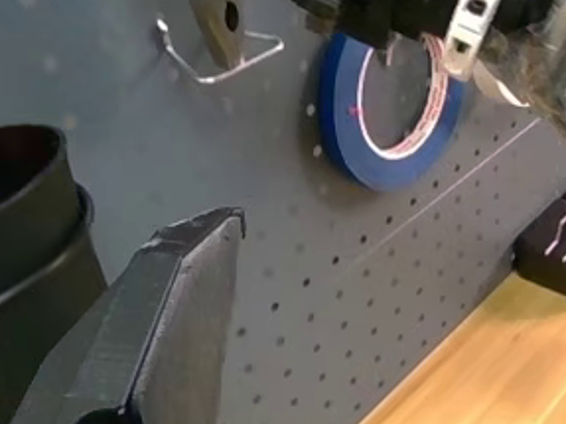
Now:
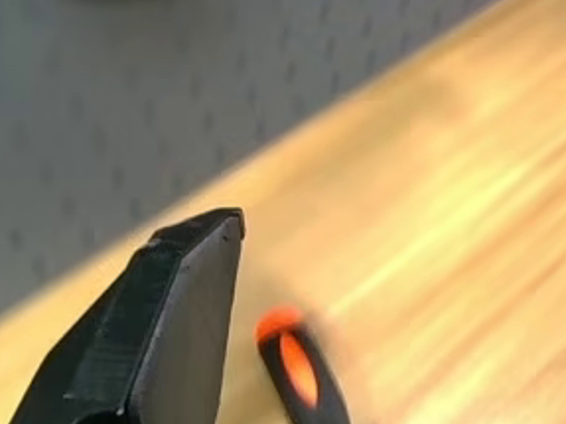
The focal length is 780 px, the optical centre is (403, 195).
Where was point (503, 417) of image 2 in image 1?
out of view
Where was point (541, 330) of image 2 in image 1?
out of view
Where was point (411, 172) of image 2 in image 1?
out of view
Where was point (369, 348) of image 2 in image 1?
out of view
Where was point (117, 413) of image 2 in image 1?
on the gripper
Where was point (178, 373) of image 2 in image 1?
on the gripper
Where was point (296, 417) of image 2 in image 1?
out of view
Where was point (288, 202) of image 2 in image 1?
out of view
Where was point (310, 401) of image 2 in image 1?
out of view
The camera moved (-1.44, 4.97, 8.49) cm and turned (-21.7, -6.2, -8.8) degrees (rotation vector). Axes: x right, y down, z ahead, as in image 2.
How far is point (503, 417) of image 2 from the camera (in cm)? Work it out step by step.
Same point in image 1: out of view, so can't triangulate
Depth ≈ 31.7 cm
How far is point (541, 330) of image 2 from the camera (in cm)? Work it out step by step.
Same point in image 1: out of view, so can't triangulate
Depth ≈ 34.0 cm
